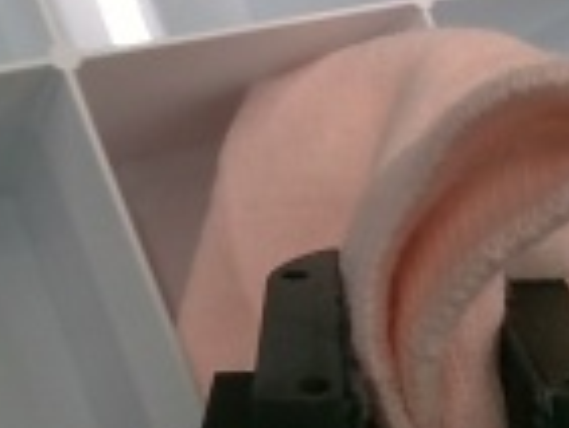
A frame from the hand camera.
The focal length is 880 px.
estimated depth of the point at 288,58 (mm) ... 131
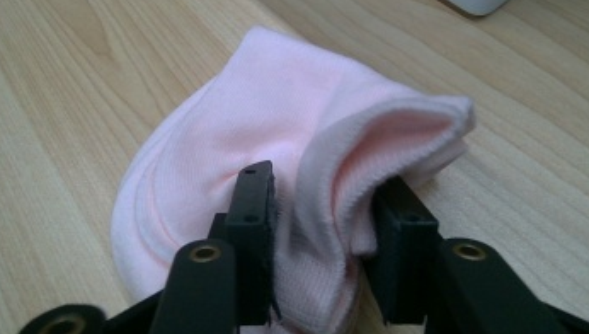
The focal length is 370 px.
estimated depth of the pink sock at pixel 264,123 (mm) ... 97
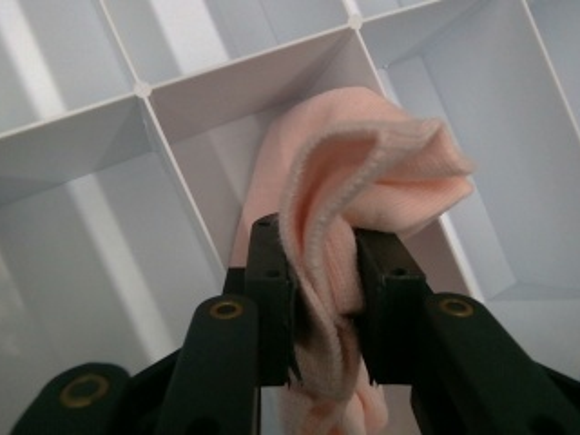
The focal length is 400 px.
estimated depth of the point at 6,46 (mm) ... 130
